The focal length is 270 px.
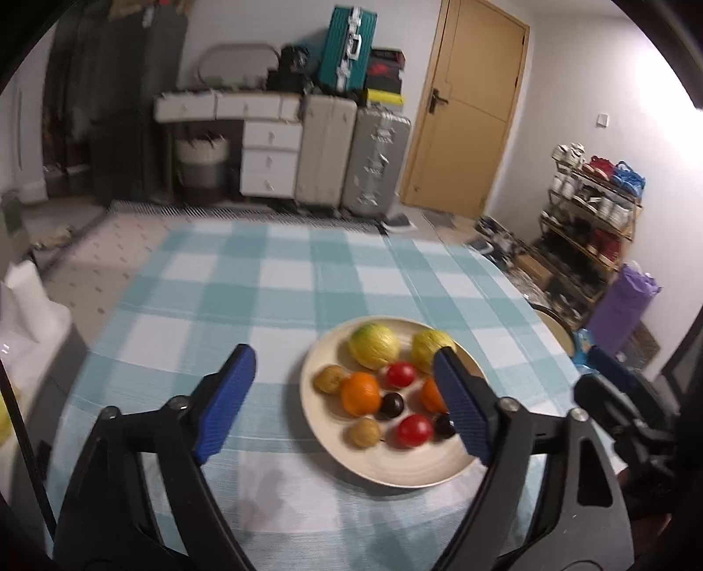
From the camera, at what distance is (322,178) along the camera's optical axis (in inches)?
71.71

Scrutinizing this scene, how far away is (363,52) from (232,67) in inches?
40.98

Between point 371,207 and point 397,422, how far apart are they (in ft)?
6.104

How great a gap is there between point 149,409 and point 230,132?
1.967 meters

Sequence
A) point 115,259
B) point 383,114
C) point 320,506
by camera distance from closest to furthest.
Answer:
point 320,506, point 115,259, point 383,114

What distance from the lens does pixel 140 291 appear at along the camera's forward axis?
1.086ft

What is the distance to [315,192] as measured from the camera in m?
1.879

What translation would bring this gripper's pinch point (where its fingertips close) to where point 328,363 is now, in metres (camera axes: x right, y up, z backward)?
(-0.018, -0.067, -0.168)

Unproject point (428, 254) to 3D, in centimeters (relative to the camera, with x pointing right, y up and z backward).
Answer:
(19.3, 4.9, -60.7)

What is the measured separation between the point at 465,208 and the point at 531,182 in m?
0.815

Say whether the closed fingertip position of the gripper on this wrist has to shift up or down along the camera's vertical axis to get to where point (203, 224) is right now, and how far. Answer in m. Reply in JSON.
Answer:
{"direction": "up", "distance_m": 0.146}

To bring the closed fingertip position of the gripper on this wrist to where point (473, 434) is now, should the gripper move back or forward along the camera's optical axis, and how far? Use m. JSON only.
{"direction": "back", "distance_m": 0.056}

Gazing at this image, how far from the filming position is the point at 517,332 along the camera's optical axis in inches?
16.42

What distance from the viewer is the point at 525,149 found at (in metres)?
2.072

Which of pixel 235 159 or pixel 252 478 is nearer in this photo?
pixel 252 478

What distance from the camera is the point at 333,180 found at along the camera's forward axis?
1838 mm

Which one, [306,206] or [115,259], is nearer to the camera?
[115,259]

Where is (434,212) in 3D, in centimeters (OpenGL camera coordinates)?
(90.3, 63.1, -257.9)

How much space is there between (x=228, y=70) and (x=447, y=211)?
2.501m

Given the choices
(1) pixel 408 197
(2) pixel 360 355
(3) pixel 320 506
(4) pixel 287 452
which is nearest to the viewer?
(3) pixel 320 506

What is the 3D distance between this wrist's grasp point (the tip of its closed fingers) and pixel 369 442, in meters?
0.148

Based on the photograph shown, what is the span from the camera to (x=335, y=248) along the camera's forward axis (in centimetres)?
54.6

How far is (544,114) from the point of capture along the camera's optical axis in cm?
173.3

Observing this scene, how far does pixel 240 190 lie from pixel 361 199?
0.897 meters

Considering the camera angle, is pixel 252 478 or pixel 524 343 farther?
pixel 524 343

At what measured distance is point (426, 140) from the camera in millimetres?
2197

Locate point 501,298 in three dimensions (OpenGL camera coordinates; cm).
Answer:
(33.3, -4.9, -50.5)
